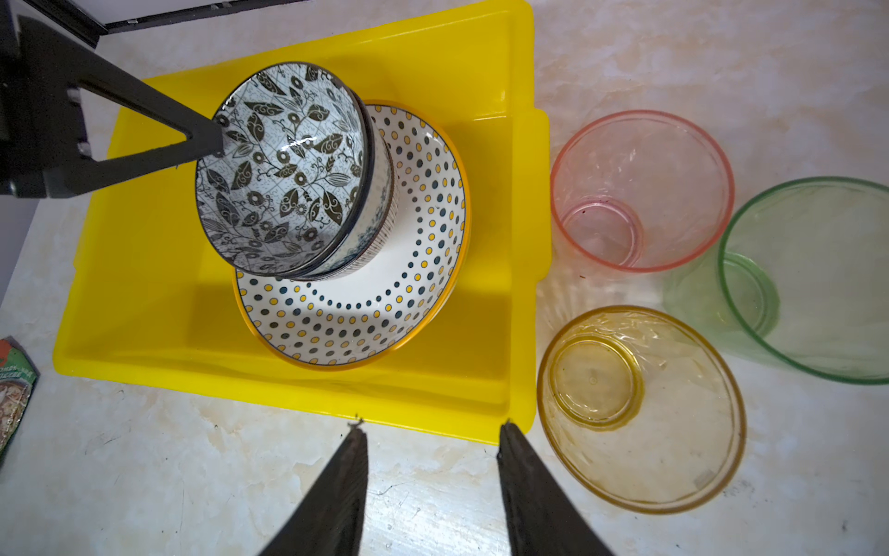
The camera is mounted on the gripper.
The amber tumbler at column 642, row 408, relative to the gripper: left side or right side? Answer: Easy: right.
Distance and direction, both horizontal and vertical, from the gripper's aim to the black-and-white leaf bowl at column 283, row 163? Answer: 4.0 inches left and 1.9 inches up to line up with the black-and-white leaf bowl at column 283, row 163.
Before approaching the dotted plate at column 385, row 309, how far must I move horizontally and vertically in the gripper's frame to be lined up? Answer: In the gripper's frame, pointing the fingers straight at the dotted plate at column 385, row 309 calls for a shift of 1.3 inches left and 2.0 inches down.
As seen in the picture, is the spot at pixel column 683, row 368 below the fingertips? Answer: No.
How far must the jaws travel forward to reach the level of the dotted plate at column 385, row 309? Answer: Close to 5.5 inches.
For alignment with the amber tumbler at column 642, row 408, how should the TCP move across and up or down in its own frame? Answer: In the end effector's frame, pointing the fingers straight at the amber tumbler at column 642, row 408 calls for a shift of 5.6 inches right and 3.4 inches down.
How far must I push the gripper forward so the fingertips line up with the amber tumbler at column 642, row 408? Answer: 3.2 inches more.
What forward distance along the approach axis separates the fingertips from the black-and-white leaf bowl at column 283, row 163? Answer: I'd say 6.5 inches.
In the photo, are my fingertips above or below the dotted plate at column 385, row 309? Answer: In the photo, the fingertips are below the dotted plate at column 385, row 309.
